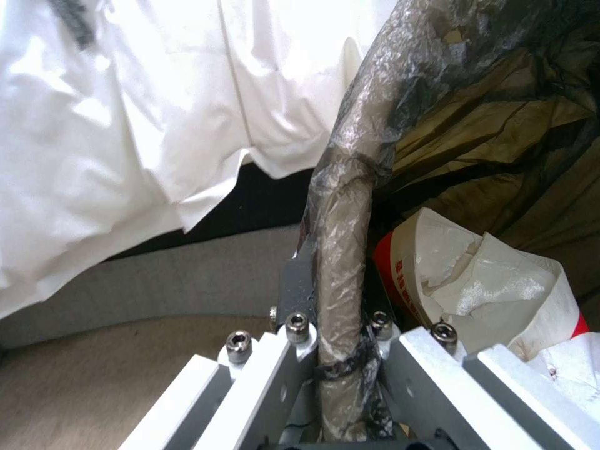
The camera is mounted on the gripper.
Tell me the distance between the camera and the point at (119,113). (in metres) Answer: The point at (119,113) is at a depth of 0.355 meters.
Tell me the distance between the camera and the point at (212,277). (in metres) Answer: The point at (212,277) is at a depth of 0.606 meters.
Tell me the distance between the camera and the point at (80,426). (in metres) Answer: The point at (80,426) is at a depth of 0.515 meters.
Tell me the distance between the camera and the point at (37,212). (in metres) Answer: The point at (37,212) is at a depth of 0.378 meters.
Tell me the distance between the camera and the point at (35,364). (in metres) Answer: The point at (35,364) is at a depth of 0.624 meters.
